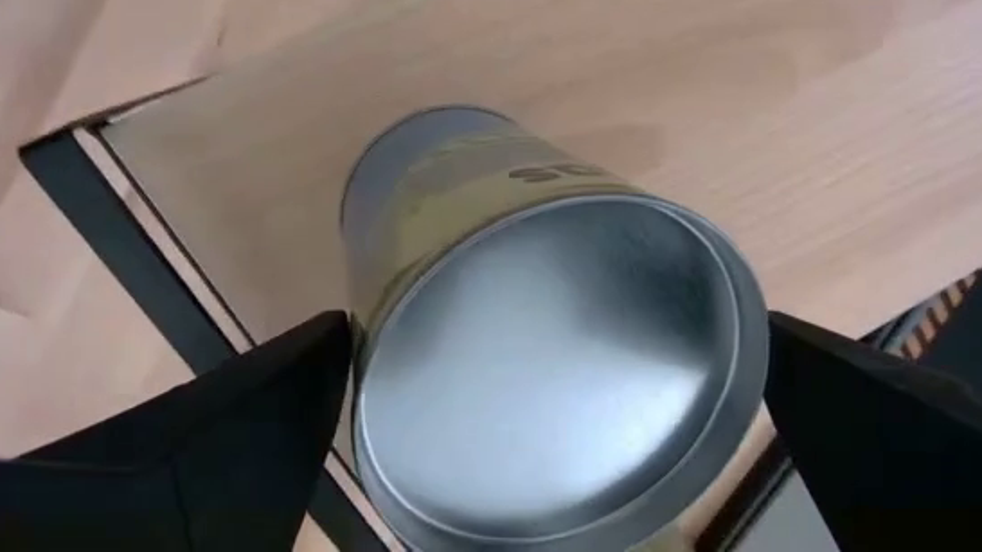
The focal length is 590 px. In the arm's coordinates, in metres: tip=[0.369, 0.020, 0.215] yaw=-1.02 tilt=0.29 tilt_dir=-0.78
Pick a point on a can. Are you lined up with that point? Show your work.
Can: at (563, 319)
Going straight down, the gripper lands at: (552, 321)
Error right in the picture ≈ 0.001 m
Error up in the picture ≈ 0.000 m
Picture right, in the arm's axes = (cos(yaw), sin(yaw)) = (cos(-1.02), sin(-1.02)) = (0.523, -0.852)
Picture up, in the arm's axes = (-sin(yaw), cos(yaw)) = (0.852, 0.523)
Move = error right × picture right + error up × picture up = 0.001 × (0.523, -0.852) + 0.000 × (0.852, 0.523) = (0.001, -0.001) m
Goal = tip + move = (0.369, 0.020) + (0.001, -0.001) = (0.370, 0.019) m
Length of the move = √(0.001² + (-0.001)²) = 0.001 m
Lined up (within 0.02 m)? 0.001 < 0.02, so yes
